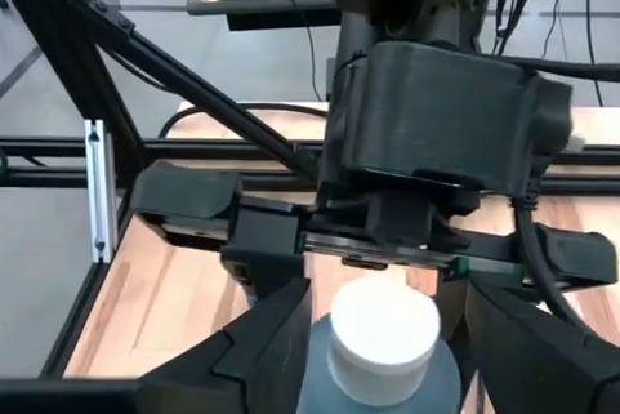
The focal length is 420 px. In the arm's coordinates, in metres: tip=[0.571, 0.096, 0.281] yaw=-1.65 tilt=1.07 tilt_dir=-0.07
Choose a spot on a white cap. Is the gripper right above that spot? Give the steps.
White cap: at (382, 333)
Where the gripper would land: (392, 296)
Error right in the image ~ -0.003 m
Error up in the image ~ -0.012 m
Image right, in the arm's axes = (cos(yaw), sin(yaw)) = (cos(-1.65), sin(-1.65)) = (-0.079, -0.997)
Image up, in the arm's axes = (-sin(yaw), cos(yaw)) = (0.997, -0.079)
Move = error right * image right + error up * image up = -0.003 * (-0.079, -0.997) + (-0.012) * (0.997, -0.079) = (-0.012, 0.004) m
Target = tip + move = (0.571, 0.096) + (-0.012, 0.004) = (0.559, 0.100) m
Distance to move = sqrt((-0.012)**2 + 0.004**2) = 0.013 m
Lined up (within 0.02 m)? 0.013 < 0.02, so yes
